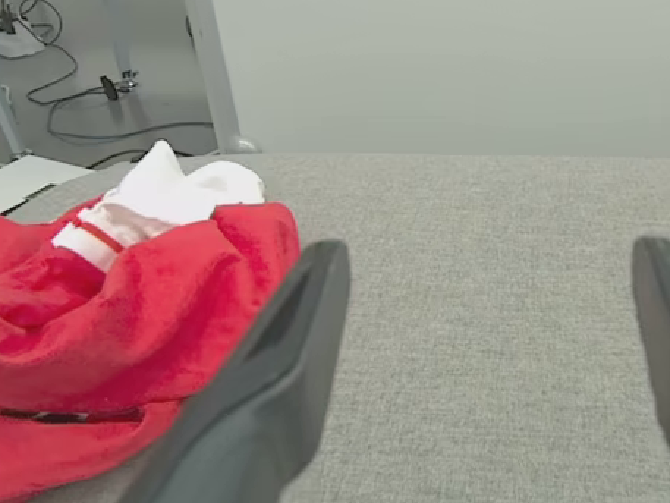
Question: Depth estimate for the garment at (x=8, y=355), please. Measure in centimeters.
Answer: 24.5

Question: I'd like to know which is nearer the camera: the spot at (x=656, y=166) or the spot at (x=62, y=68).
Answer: spot at (x=656, y=166)

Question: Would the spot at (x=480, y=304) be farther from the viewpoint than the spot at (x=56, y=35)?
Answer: no

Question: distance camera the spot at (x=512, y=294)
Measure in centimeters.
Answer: 32.2

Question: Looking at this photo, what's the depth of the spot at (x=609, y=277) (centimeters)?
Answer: 32.0

